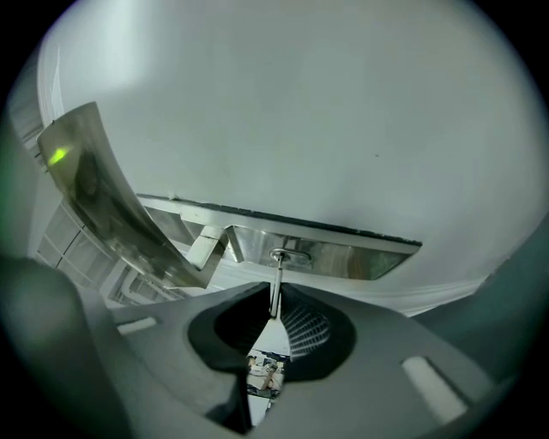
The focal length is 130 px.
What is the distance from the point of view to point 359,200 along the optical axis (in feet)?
0.25

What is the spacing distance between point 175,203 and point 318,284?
204 millimetres

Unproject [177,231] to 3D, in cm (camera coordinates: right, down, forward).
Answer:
(-11.6, 1.5, 13.2)

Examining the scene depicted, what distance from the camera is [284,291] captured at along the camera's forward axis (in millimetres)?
92

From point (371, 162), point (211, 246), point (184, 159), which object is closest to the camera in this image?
point (371, 162)

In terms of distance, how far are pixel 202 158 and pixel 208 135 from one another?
0.02 m

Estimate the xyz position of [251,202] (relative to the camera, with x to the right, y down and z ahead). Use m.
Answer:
(-0.018, -0.012, 0.095)

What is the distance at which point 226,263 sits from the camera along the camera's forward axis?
0.18m

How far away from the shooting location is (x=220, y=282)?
22.5cm

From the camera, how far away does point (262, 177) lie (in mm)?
79

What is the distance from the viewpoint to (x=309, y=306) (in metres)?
0.06

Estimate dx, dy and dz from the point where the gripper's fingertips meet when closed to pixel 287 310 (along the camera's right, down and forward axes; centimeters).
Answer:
(1.6, 1.8, -2.0)

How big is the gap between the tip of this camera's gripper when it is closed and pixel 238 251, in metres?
0.04

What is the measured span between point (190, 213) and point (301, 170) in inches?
4.37

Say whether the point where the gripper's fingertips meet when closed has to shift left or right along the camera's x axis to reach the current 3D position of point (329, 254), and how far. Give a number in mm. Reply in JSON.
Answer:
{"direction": "right", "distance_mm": 52}

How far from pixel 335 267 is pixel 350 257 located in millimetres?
18

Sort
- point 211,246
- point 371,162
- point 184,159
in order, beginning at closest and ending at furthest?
point 371,162, point 184,159, point 211,246

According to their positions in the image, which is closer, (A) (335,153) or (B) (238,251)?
(A) (335,153)

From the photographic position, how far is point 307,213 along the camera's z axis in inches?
3.56

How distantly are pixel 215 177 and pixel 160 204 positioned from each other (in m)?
0.10

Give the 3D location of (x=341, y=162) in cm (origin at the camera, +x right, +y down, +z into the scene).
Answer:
(3.6, -3.0, 6.2)

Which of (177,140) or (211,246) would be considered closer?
(177,140)

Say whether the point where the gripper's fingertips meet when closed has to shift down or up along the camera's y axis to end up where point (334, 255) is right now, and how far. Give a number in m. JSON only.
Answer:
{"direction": "up", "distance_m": 0.021}

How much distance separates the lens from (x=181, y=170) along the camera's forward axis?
86 millimetres

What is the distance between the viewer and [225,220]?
0.10 m
